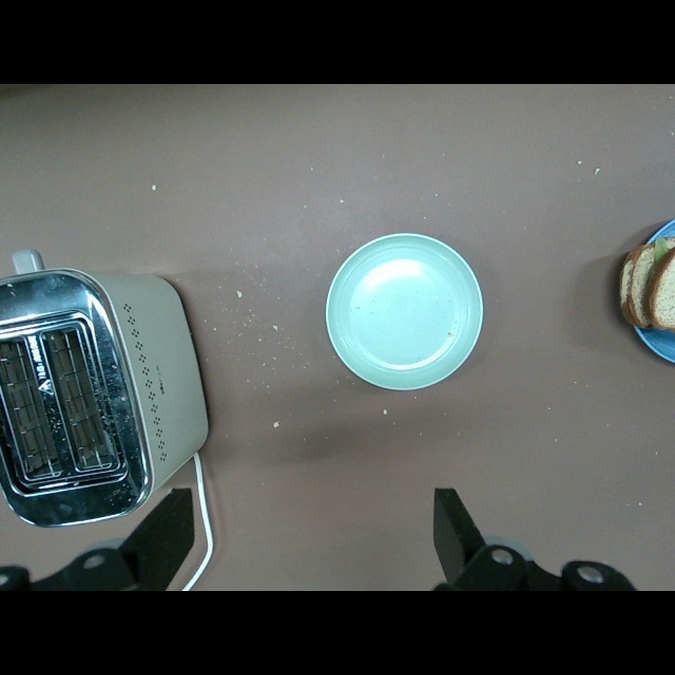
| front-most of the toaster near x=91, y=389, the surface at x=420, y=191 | toaster near x=91, y=389 |
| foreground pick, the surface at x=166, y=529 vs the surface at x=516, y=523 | surface at x=166, y=529 |
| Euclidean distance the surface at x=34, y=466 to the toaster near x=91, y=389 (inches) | 3.6 |
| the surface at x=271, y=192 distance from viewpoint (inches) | 21.0 |
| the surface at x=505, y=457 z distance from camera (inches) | 22.3 |
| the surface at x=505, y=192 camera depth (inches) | 20.6 |
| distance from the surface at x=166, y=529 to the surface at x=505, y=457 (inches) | 21.0 |
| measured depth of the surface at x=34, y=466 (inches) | 15.6 |
